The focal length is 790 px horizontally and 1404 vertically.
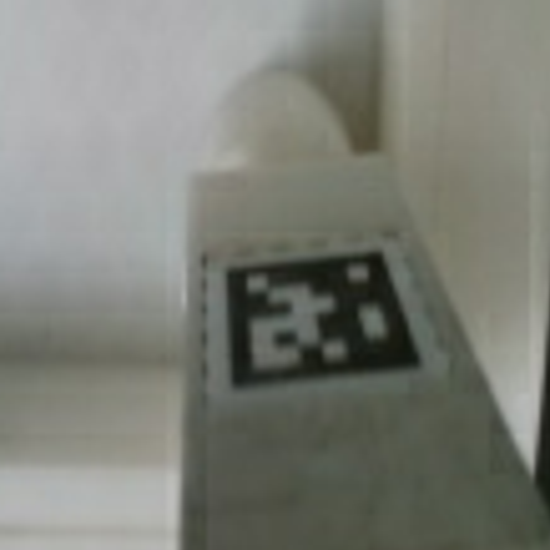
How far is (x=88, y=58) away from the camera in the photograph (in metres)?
0.147

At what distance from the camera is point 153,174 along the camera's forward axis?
0.498ft

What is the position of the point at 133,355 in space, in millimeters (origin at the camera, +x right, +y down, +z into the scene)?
(-28, 9, 159)

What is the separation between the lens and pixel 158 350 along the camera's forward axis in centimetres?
15.9

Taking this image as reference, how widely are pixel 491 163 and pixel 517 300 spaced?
1.5 centimetres

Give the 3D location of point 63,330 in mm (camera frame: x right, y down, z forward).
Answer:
(-41, 6, 157)

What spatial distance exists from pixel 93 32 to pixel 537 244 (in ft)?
0.267

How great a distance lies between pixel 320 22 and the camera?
0.485ft

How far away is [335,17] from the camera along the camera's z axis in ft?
0.485

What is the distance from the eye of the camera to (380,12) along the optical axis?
14.8 cm

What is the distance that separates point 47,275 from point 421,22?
7.7 cm

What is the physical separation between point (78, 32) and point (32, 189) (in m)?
0.019

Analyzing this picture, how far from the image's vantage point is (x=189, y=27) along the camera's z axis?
14.7 centimetres

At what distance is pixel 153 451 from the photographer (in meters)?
0.141

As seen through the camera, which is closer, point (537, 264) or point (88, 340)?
point (537, 264)
